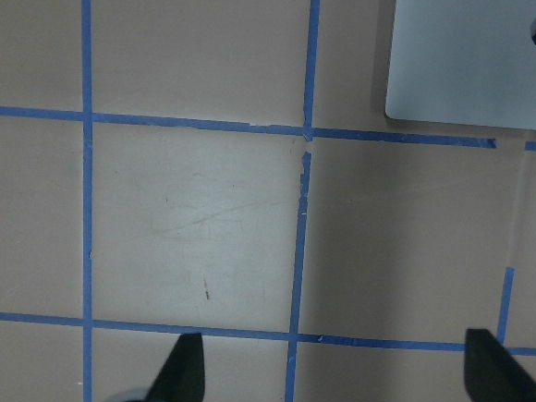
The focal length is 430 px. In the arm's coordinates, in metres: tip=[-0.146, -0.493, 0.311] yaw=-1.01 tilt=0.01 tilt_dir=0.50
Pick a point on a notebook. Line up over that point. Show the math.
Notebook: pixel (489, 46)
Spot straight below the gripper: (311, 207)
Gap right in the picture: about 0.189 m
Gap up in the picture: about 0.169 m
Picture right, in the arm's axes = (cos(yaw), sin(yaw)) = (cos(-1.01), sin(-1.01)) = (0.532, -0.847)
Picture up, in the arm's axes = (-sin(yaw), cos(yaw)) = (0.847, 0.532)
Move = gap right * picture right + gap up * picture up = 0.189 * (0.532, -0.847) + 0.169 * (0.847, 0.532) = (0.244, -0.070) m
Target = tip + move = (-0.146, -0.493) + (0.244, -0.070) = (0.098, -0.563) m
Distance to move = sqrt(0.244^2 + (-0.070)^2) = 0.254 m
Already lined up (within 0.02 m)? 0.254 >= 0.02, so no
